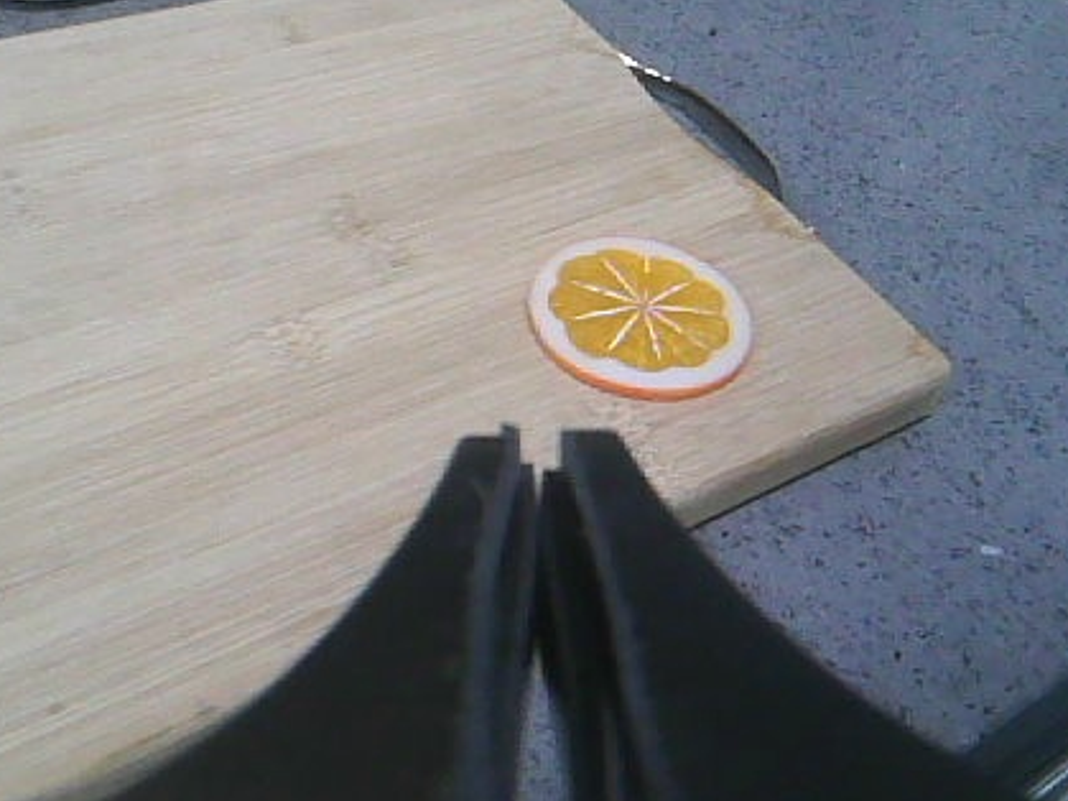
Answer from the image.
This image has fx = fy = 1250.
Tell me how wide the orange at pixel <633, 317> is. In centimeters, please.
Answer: The orange at pixel <633, 317>: about 5.9 centimetres.
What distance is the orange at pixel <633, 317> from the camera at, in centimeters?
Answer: I'd say 32.3 centimetres.
